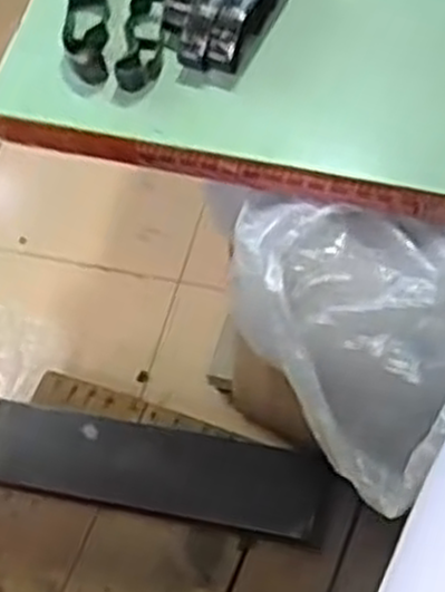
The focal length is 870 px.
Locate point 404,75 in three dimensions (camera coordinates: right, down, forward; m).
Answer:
(0.281, -0.335, 1.402)

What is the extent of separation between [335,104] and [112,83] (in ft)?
1.46

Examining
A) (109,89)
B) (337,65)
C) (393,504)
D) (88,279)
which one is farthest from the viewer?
(88,279)

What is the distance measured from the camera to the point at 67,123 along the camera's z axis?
3.513ft

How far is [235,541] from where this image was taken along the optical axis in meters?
1.41

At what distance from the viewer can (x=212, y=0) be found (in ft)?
3.52

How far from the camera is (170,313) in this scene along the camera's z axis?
1877 millimetres

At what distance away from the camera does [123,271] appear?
6.172 ft

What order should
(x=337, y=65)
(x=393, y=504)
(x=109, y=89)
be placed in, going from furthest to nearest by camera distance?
(x=337, y=65) → (x=109, y=89) → (x=393, y=504)

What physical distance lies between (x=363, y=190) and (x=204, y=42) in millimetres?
261

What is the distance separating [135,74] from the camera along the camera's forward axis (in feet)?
3.48

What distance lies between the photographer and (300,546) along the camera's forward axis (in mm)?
1394

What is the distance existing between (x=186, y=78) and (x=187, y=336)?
860 mm

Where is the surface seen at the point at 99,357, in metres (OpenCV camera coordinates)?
(-0.262, 0.133, 1.885)

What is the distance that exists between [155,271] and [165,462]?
19.77 inches

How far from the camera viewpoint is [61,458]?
1.52m

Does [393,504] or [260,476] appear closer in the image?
[393,504]

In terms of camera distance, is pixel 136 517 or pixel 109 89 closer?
pixel 109 89

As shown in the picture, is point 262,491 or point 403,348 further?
point 262,491

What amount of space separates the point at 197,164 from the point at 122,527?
0.69 m

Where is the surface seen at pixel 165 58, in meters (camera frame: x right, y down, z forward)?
(-0.065, -0.273, 1.078)

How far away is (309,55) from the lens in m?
1.32

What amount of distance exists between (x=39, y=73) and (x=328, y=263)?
41.2 cm
